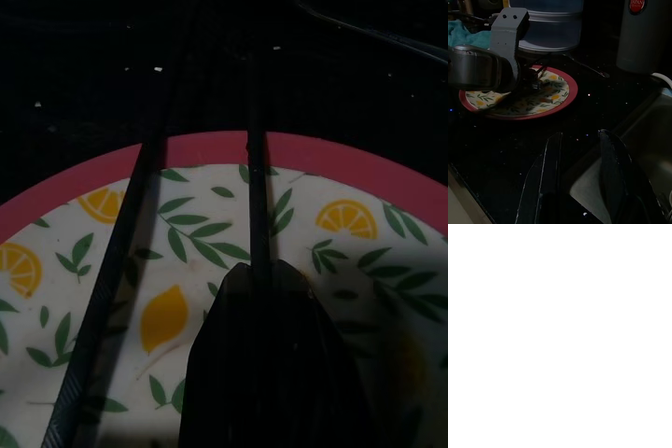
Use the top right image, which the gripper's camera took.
Input: How far away from the viewer does the spot at pixel x=668, y=92 sit (inches)?
Output: 17.1 inches.
Input: Which is closest to the camera between the spot at pixel x=468, y=176 and the fork near x=668, y=216?
Output: The spot at pixel x=468, y=176.
Input: Estimate the camera's range to the spot at pixel x=557, y=64. Give it in inches.
Output: 19.0 inches.
Input: Please tell me the depth of the spot at pixel x=664, y=175 as seen from the camera. Give it in inches.
Output: 18.4 inches.
Input: Tell me the distance from the viewpoint to the spot at pixel x=631, y=111. Give it in inches.
Output: 13.6 inches.
Input: What depth would a depth sensor at the camera report for the spot at pixel x=651, y=36 (inches)?
Output: 15.8 inches.
Input: Tell me how far it is between the fork near x=668, y=216 and the spot at pixel x=557, y=64. Give it in inches.
Output: 16.9 inches.
Input: Please report the distance between the lens and the spot at pixel x=527, y=144. Give it in inches.
Output: 10.2 inches.
